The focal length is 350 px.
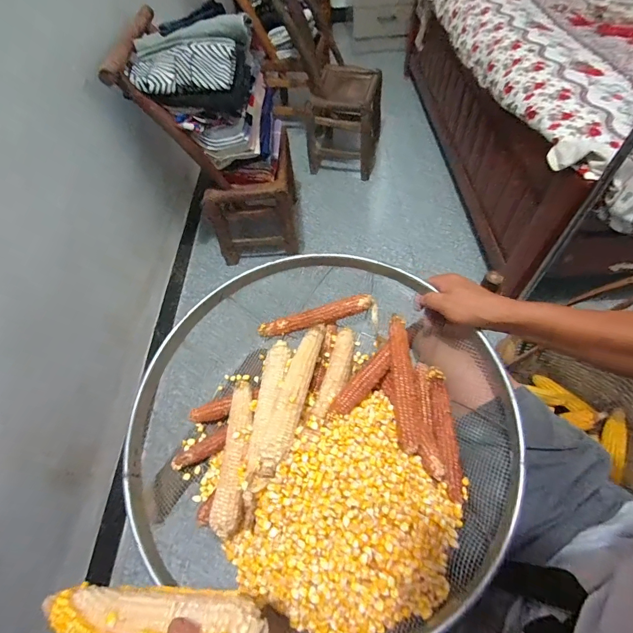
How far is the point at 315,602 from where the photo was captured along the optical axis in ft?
1.24

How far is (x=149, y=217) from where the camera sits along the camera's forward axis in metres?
1.01

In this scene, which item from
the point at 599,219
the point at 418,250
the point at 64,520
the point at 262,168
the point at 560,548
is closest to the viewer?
the point at 560,548

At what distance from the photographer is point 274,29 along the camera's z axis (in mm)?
1374

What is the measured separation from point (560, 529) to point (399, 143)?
5.181 ft

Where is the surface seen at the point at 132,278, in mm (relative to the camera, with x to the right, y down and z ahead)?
(-497, -103, 951)

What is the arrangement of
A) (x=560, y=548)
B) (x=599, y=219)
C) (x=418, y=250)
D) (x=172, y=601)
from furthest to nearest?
(x=418, y=250) > (x=599, y=219) > (x=560, y=548) > (x=172, y=601)

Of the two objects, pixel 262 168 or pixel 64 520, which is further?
pixel 262 168

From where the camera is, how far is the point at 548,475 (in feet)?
1.44

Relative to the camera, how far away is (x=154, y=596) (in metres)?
0.34

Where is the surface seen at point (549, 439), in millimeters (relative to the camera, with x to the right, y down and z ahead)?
(308, 162, 464)

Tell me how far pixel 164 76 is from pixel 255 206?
37.8 centimetres

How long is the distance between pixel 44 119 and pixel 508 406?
1023mm

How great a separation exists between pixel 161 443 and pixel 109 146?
2.527ft

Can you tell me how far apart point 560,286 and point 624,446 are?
427mm

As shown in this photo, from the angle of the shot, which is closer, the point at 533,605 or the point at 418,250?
the point at 533,605

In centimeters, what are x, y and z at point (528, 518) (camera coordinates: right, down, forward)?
(24.8, 23.6, 41.2)

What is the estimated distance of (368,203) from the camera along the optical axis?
4.378ft

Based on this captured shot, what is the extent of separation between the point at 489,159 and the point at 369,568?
118.4 centimetres

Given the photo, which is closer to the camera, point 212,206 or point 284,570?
point 284,570

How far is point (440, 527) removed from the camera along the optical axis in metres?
0.42

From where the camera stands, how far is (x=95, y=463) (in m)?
0.74

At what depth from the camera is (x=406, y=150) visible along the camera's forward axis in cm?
159.3
